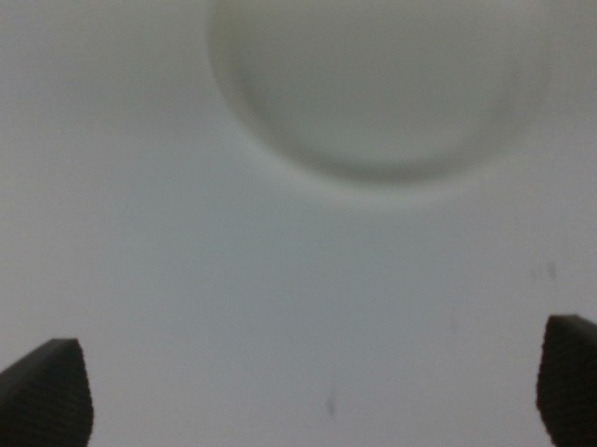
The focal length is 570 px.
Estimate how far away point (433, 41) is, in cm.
30.7
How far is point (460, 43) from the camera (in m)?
0.307
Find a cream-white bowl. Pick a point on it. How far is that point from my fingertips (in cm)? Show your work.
Where the fingertips would meet: at (312, 370), depth ≈ 11.9 cm
Cream-white bowl: at (376, 83), depth ≈ 30.2 cm
Ahead = object depth - fingertip depth = 30.2 - 11.9 = 18.3 cm
Right of the fingertips ≈ 3.9 cm
Down from the fingertips ≈ -10.7 cm
Distance = √(ahead² + right² + down²) = √(18.3² + 3.9² + (-10.7)²) = 21.6 cm
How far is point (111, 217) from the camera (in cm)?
28.8
